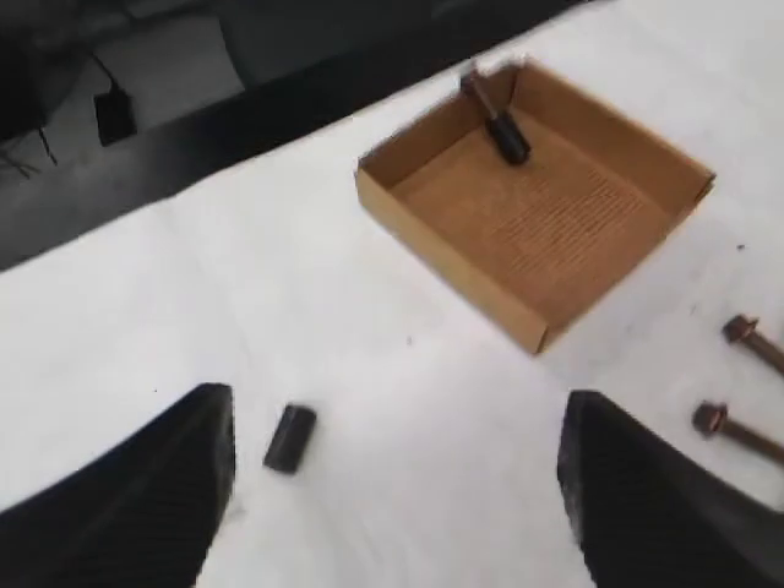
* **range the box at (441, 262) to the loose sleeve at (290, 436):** 13 cm
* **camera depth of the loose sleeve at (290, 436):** 31 cm
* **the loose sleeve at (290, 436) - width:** 2 cm
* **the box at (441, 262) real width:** 16 cm
